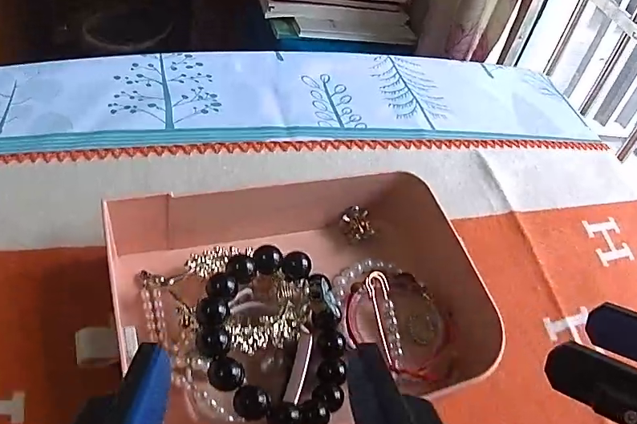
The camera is 232 mm above the work surface.
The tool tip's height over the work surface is 110 mm.
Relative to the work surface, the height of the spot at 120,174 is 0 mm.
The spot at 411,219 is 26 mm above the work surface.
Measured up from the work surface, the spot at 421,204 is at 37 mm.
